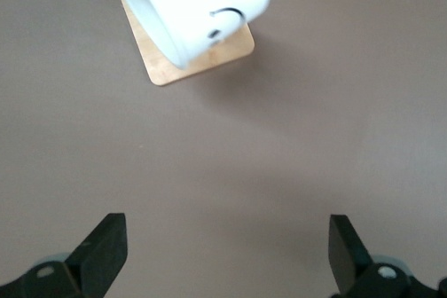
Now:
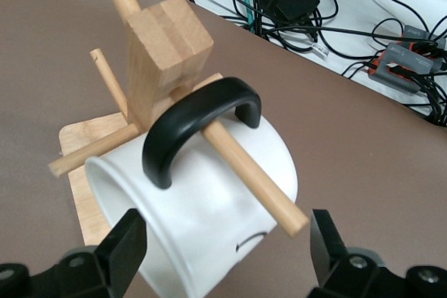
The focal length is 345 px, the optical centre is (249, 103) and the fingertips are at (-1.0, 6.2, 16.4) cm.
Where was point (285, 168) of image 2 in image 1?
out of view
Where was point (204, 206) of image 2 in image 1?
out of view
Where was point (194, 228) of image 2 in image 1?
out of view
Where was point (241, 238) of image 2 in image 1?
[215, 7]
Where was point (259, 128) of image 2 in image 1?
out of view
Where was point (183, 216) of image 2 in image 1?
out of view
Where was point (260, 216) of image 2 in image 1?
out of view
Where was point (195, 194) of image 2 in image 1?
out of view
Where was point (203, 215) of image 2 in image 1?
out of view
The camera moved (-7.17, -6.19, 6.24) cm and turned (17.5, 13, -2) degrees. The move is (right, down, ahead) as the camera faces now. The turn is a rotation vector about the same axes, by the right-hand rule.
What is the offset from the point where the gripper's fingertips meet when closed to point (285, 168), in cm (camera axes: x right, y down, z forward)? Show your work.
Match in image 1: out of view, so can't triangulate
Estimated depth ≈ 18.4 cm
Right of the camera = (x − centre x) × depth ÷ focal length = (285 − 249) × 18.4 ÷ 345 = 1.9 cm
Down from the camera = (y − centre y) × depth ÷ focal length = (168 − 103) × 18.4 ÷ 345 = 3.5 cm
Offset = (right, down, depth) − fingertips = (1.9, 3.5, 18.4) − (-1.0, 6.2, 16.4) = (2.9, -2.7, 2.0) cm
Between the fingers? no
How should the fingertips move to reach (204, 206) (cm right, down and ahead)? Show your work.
Match in image 1: out of view, so can't triangulate
Estimated depth ≈ 15.5 cm
Right of the camera = (x − centre x) × depth ÷ focal length = (204 − 249) × 15.5 ÷ 345 = -2.0 cm
Down from the camera = (y − centre y) × depth ÷ focal length = (206 − 103) × 15.5 ÷ 345 = 4.6 cm
Offset = (right, down, depth) − fingertips = (-2.0, 4.6, 15.5) − (-1.0, 6.2, 16.4) = (-1.0, -1.6, -0.9) cm
Between the fingers? maybe
